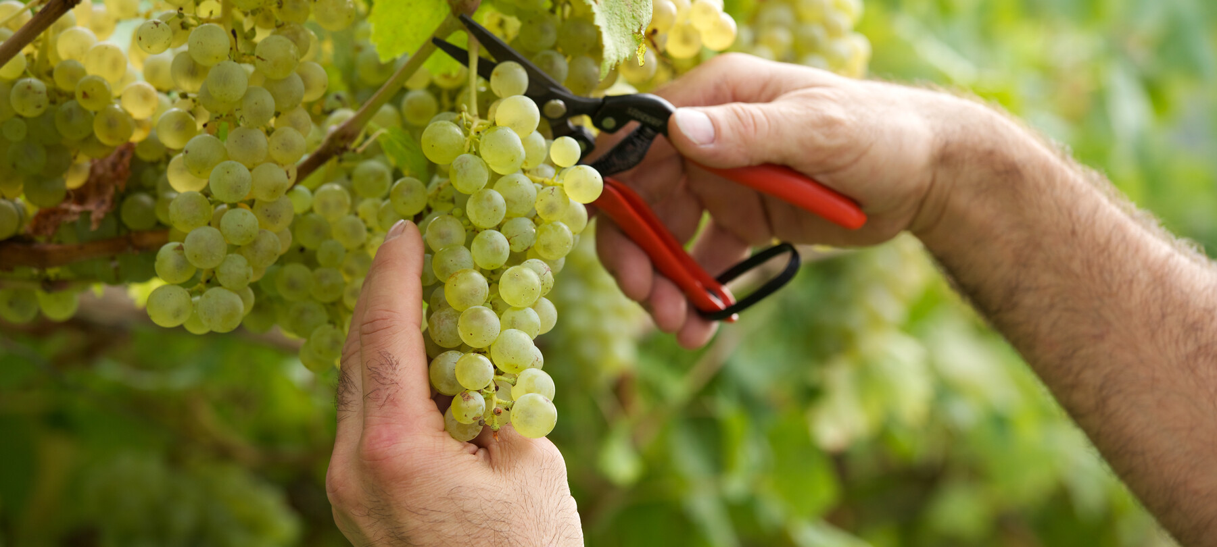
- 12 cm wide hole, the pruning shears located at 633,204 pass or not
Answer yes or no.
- Yes.
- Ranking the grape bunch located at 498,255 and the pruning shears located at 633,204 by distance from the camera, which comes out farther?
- My answer is the pruning shears.
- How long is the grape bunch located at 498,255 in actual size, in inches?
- around 5 in
